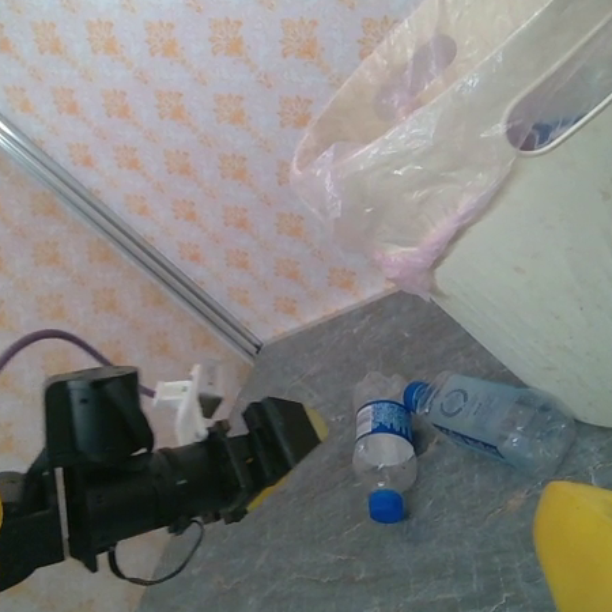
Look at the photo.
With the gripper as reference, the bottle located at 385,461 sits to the right.
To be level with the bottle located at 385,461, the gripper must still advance 320 mm.
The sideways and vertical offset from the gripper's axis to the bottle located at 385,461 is 111 mm right and 280 mm down.
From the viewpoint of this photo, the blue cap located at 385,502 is 476 mm away.
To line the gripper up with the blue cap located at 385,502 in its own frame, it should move 105 mm right and 294 mm down.
